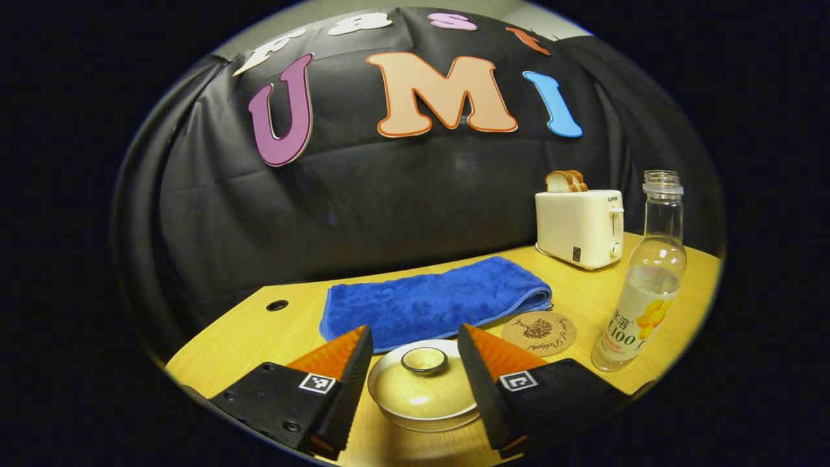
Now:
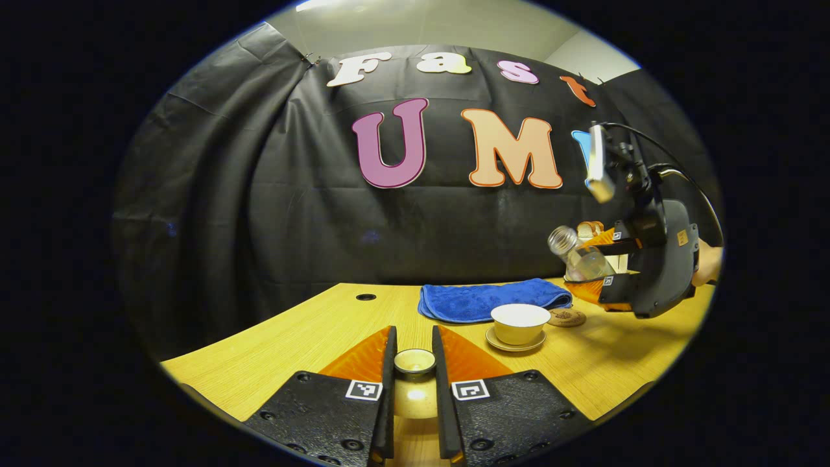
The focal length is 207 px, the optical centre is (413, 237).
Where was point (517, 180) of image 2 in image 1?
[451, 124]
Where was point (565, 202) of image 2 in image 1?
[523, 148]
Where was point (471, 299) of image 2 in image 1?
[384, 311]
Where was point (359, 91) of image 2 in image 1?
[260, 70]
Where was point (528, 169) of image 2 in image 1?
[466, 110]
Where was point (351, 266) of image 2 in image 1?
[269, 266]
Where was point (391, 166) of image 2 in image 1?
[282, 137]
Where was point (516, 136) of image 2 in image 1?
[445, 74]
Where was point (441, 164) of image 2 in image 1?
[341, 121]
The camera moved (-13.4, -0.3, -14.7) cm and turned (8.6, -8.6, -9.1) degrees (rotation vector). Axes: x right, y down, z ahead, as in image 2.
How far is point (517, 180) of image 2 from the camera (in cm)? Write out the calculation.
In image 1: (451, 124)
Lens distortion: too large to triangulate
Estimated depth ≈ 54.7 cm
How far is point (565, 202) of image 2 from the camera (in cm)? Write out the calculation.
In image 1: (523, 148)
Lens distortion: too large to triangulate
Estimated depth ≈ 54.2 cm
